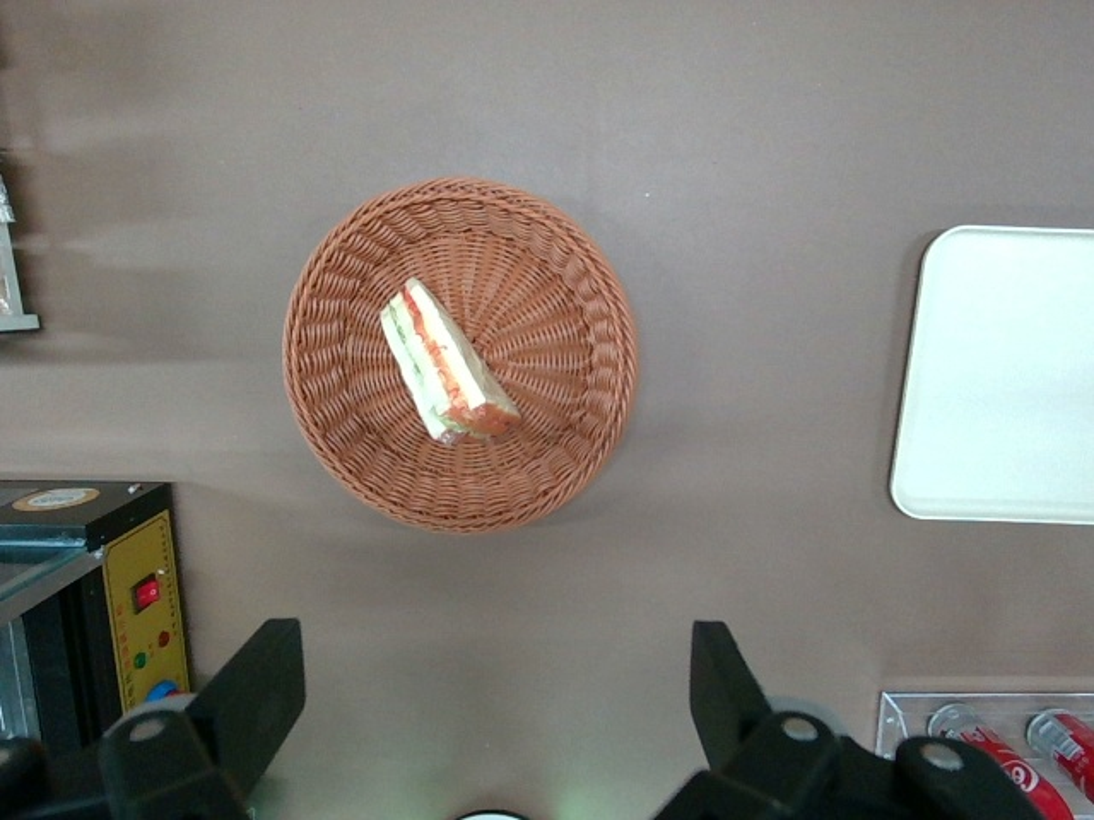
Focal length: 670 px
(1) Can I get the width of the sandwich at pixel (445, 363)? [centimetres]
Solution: 5.9
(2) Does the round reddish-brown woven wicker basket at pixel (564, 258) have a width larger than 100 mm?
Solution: Yes.
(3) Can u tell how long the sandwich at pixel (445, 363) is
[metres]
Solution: 0.141
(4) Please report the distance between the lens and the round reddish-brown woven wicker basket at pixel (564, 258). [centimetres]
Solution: 54.9
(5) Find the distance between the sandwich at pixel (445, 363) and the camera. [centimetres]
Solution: 50.1
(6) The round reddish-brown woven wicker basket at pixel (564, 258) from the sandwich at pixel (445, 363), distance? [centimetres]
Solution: 13.7
